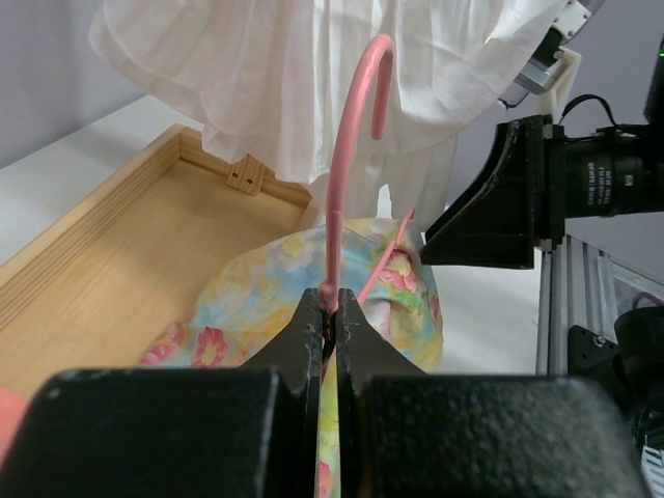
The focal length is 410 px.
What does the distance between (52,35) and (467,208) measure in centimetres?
53.9

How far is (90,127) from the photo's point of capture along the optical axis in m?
0.596

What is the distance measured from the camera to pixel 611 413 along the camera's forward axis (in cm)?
3.3

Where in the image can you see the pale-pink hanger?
[351, 157]

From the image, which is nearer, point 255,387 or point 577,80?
point 255,387

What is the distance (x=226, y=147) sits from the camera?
0.418m

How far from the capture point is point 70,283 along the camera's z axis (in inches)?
16.46

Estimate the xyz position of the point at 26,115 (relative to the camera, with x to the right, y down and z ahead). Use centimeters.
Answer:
(-39.2, -17.0, 50.9)

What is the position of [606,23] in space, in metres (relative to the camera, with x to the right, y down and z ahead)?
(0.342, -0.285, 0.504)

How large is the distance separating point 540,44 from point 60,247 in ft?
1.550

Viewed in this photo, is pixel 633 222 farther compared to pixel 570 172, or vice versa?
pixel 633 222

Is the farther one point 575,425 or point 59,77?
point 59,77

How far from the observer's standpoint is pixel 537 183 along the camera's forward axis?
270 millimetres

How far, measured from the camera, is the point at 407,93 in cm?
32.8

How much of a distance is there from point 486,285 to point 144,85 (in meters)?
0.486

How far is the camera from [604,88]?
549 mm

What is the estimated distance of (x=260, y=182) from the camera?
0.561m

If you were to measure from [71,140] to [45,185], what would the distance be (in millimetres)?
96
